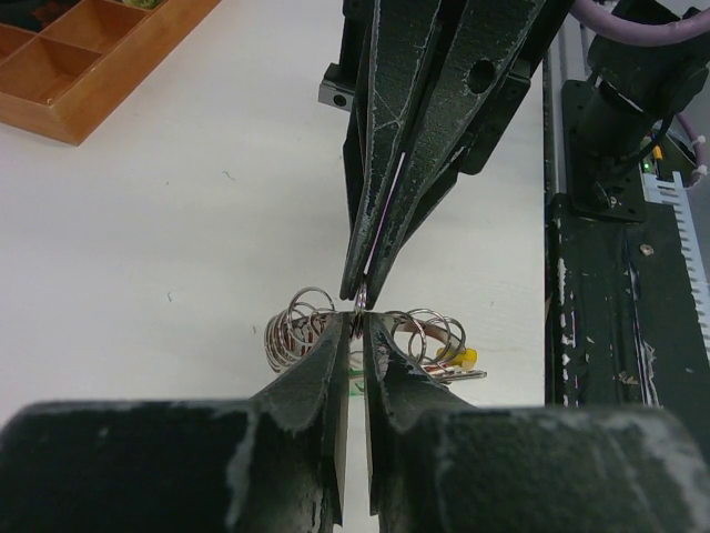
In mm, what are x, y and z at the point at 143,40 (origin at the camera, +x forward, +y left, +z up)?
(472, 240, 248)

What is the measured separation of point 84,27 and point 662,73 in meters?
0.588

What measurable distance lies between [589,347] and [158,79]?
52.3 cm

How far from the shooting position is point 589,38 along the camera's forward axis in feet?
1.858

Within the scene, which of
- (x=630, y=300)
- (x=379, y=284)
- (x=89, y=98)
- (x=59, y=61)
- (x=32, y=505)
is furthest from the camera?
(x=59, y=61)

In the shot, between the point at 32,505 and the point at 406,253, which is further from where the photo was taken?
the point at 406,253

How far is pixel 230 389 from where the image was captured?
0.317 metres

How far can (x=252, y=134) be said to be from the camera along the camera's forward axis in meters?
0.453

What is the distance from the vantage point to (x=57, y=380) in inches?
12.42

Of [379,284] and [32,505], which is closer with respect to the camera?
[32,505]

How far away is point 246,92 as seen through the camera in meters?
0.487

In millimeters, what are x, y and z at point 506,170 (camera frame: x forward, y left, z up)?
(441, -147, 97)

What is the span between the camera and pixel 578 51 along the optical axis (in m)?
0.550

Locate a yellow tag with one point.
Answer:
(463, 358)

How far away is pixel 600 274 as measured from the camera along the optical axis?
14.78 inches

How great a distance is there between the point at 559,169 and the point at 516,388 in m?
0.236

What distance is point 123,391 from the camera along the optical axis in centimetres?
31.3

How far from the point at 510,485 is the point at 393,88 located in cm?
11.9
